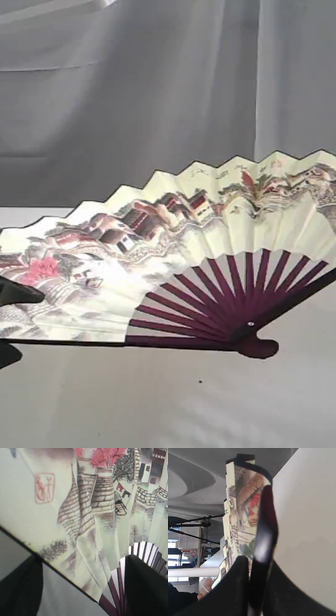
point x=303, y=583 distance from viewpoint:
38.0 cm
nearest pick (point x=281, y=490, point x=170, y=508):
point x=281, y=490
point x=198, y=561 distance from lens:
279.5 cm
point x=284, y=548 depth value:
46.3 cm
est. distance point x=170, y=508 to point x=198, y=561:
76.4 cm
